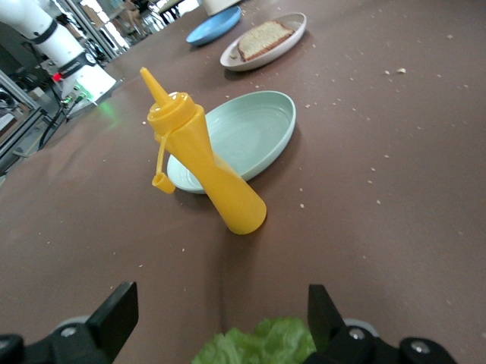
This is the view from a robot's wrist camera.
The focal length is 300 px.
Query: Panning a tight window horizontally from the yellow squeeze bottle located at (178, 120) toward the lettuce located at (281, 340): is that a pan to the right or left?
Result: right
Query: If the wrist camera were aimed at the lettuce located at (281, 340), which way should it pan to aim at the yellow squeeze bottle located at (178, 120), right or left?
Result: left
